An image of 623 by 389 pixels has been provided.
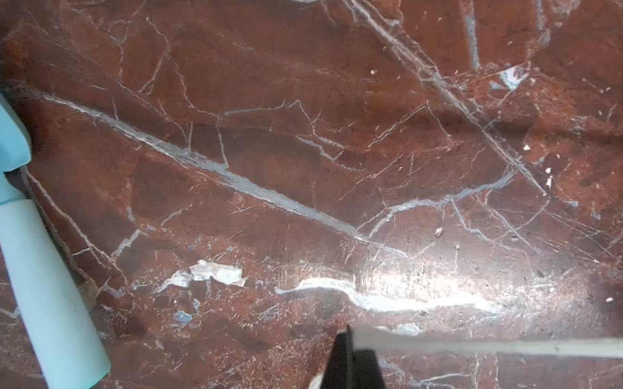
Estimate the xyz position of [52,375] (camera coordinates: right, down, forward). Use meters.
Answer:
(-0.132, 0.087, 0.186)

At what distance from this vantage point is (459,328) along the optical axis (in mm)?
170

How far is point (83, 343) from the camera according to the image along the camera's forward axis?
7.55 inches

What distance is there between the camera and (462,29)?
13.1cm

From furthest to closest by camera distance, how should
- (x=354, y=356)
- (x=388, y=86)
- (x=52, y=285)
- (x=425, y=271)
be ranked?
1. (x=52, y=285)
2. (x=425, y=271)
3. (x=388, y=86)
4. (x=354, y=356)

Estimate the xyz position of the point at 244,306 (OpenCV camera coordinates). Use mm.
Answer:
(-37, 61, 193)

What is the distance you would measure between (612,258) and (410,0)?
6.31 inches

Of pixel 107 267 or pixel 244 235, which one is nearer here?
pixel 244 235

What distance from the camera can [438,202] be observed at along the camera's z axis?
15.4cm

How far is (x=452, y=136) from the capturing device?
14.5cm

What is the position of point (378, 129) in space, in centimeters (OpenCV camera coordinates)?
(3.5, -3.1, 15.1)

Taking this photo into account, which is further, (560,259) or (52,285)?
(52,285)

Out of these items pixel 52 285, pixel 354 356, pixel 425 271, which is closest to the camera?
pixel 354 356

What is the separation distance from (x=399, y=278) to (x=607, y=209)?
110 millimetres

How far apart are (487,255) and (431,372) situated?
7.5 cm

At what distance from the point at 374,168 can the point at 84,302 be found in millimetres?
193

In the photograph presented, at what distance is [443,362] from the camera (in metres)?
0.177

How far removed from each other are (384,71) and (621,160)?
12.3 centimetres

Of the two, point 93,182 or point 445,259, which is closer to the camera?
point 445,259

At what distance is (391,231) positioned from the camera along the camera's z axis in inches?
6.43

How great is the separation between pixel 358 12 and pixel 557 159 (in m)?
0.118

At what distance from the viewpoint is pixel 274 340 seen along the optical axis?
0.195 m

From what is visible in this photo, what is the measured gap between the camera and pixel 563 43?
124 millimetres
